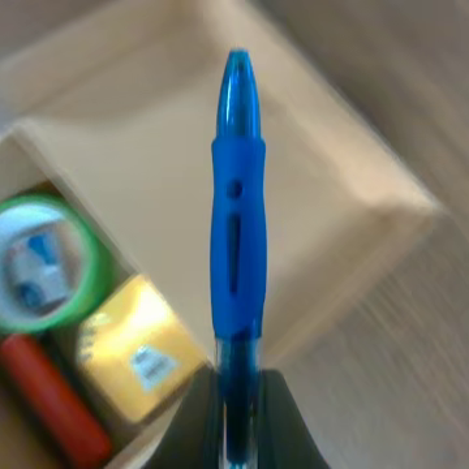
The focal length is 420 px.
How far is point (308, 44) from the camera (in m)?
0.353
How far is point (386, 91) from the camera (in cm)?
34.4
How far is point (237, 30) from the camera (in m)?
0.250
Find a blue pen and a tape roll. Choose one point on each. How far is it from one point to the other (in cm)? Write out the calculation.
Blue pen: at (237, 226), depth ≈ 8.5 cm
Tape roll: at (29, 213), depth ≈ 29.8 cm
Gap across the image ≈ 15.0 cm
Depth gap = 29.8 - 8.5 = 21.3 cm
Distance = √(gap across the image² + depth gap²) = √(15.0² + 21.3²) = 26.1 cm
